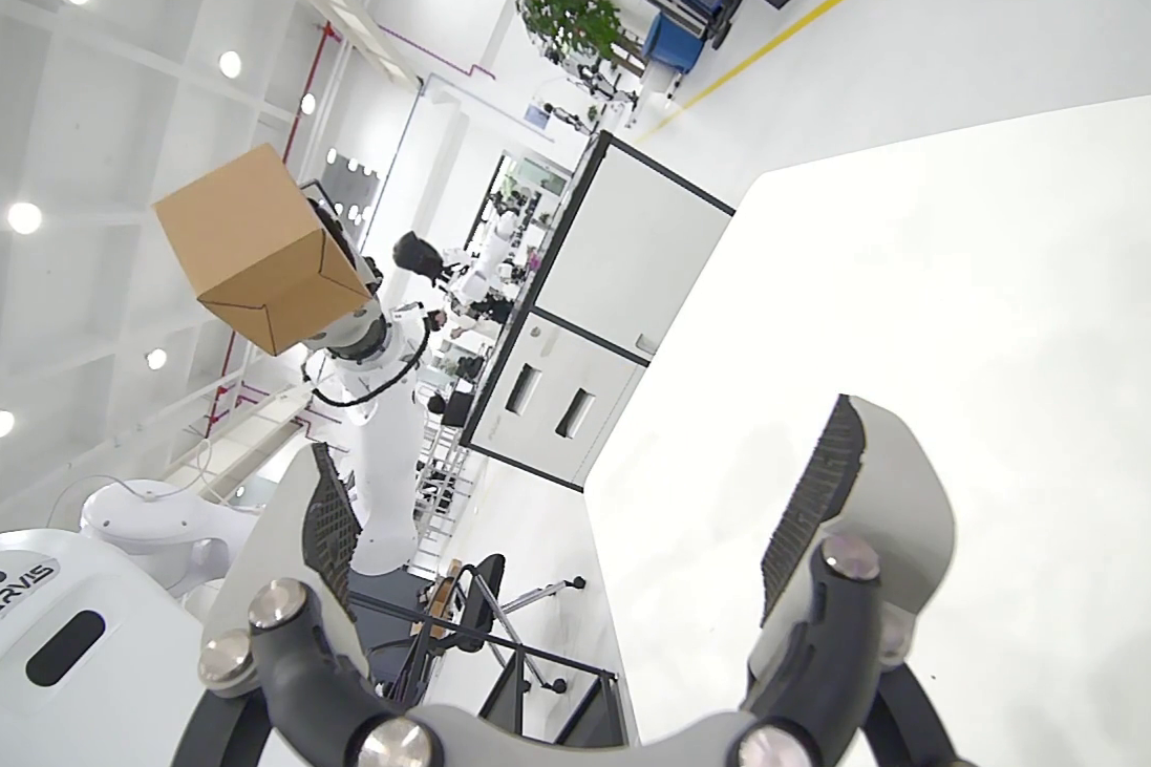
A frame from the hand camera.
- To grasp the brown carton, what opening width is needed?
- 7.9cm
